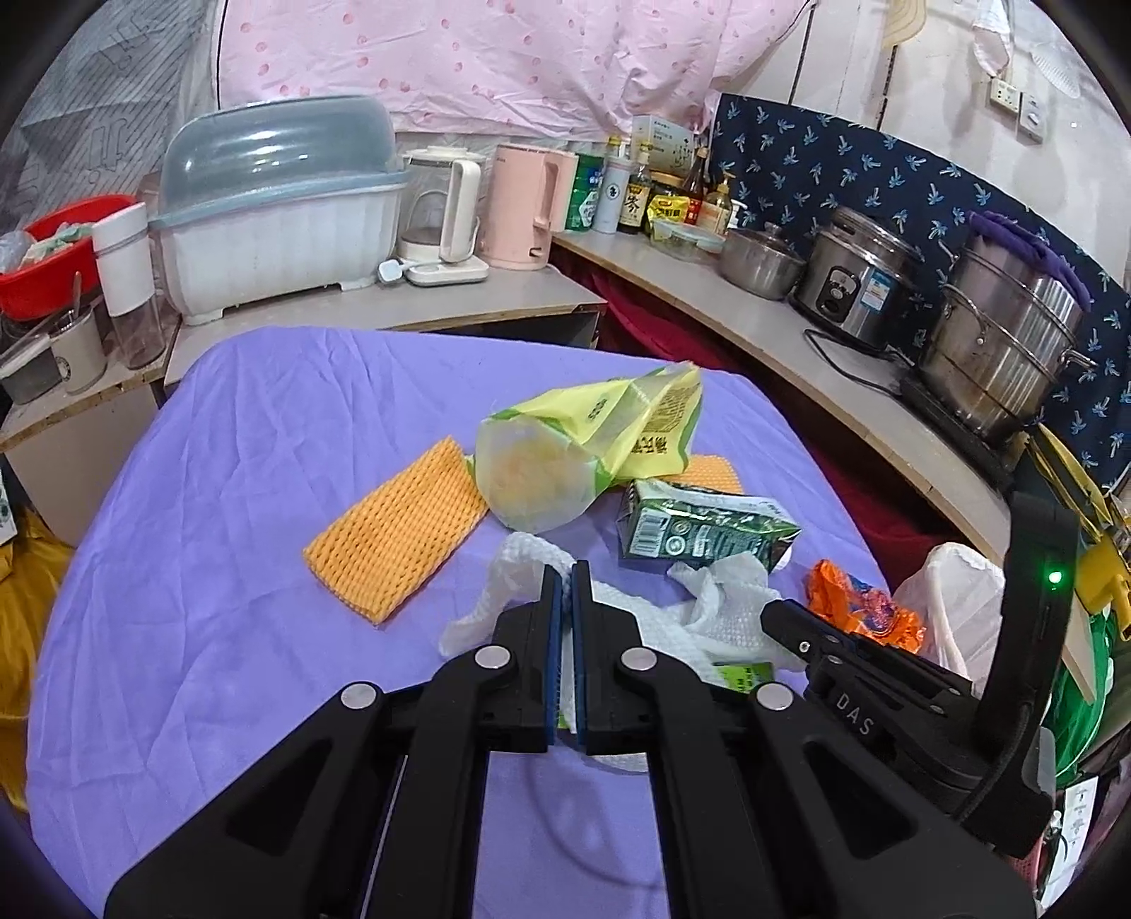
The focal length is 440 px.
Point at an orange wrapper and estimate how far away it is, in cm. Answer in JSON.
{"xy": [862, 604], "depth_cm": 27.7}
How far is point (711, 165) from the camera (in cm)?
105.2
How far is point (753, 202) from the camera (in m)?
1.014
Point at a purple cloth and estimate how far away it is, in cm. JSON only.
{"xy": [253, 633], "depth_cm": 17.8}
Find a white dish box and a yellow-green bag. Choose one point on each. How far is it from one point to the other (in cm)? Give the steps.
White dish box: at (276, 199), depth ≈ 39.1 cm
Yellow-green bag: at (548, 454), depth ≈ 21.8 cm
Gap across the image ≈ 49.2 cm
Depth gap = 39.1 − 21.8 = 17.3 cm
Straight-line distance = √(gap across the image² + depth gap²) = √(49.2² + 17.3²) = 52.2 cm
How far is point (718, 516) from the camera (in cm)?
26.1
